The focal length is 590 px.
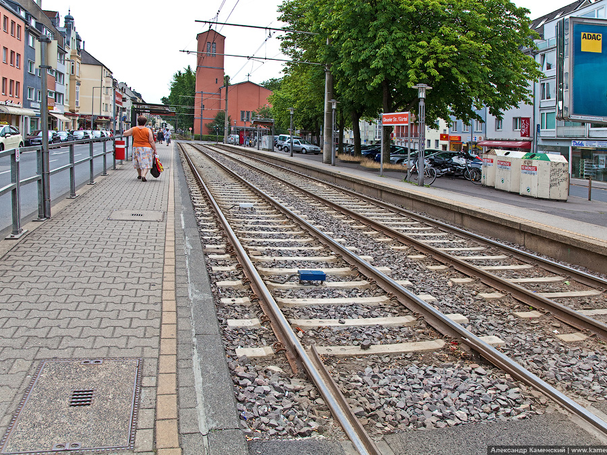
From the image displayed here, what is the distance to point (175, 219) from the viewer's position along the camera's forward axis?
10283 mm

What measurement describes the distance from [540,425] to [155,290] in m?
3.65

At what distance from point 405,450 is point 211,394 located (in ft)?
3.96

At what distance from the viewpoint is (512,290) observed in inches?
268

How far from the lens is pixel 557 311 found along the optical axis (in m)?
6.07

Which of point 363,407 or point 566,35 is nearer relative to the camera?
point 363,407

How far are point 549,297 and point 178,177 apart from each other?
14340mm

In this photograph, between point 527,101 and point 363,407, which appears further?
point 527,101

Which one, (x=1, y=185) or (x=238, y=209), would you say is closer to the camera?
(x=1, y=185)

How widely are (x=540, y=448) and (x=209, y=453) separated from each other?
185 cm

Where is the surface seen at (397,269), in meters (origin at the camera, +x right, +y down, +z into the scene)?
(1.24, 0.55, 7.83)

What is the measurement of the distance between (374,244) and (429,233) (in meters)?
2.00

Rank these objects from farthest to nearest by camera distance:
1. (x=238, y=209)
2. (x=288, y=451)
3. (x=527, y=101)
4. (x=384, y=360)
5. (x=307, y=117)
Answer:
(x=307, y=117), (x=527, y=101), (x=238, y=209), (x=384, y=360), (x=288, y=451)

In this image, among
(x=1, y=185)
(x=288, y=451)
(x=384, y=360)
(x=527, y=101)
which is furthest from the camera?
(x=527, y=101)

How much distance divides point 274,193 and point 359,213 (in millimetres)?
3929

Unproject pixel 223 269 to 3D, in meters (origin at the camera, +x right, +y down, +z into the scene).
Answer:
(-0.99, 0.52, 7.34)

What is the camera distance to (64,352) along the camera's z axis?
409 cm

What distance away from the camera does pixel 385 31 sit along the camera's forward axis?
25.9 m

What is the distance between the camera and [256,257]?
8066 millimetres

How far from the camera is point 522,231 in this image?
424 inches

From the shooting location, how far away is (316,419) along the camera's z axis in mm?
3596

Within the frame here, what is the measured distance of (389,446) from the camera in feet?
11.0

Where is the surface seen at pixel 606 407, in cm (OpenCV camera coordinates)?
(202, 120, 396)
